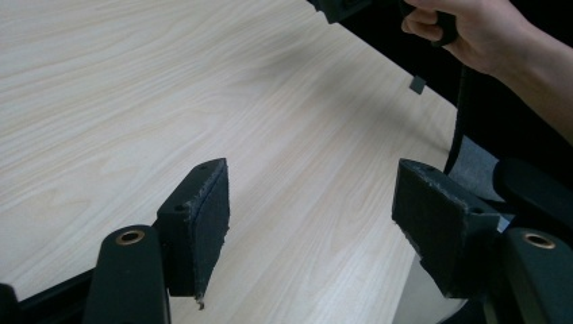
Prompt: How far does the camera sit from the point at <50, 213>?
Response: 7.8 in

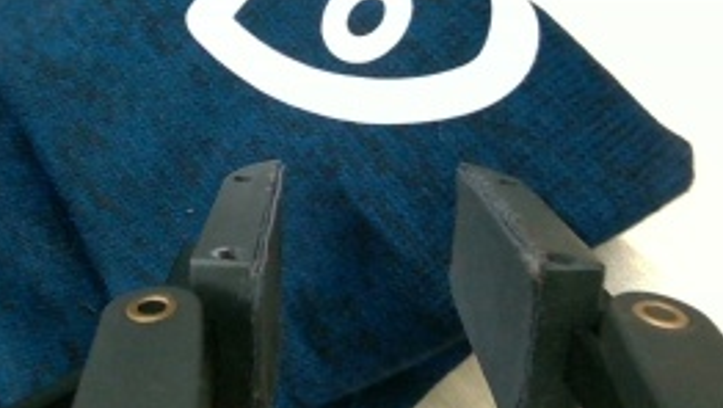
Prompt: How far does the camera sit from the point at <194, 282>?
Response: 2.8 in

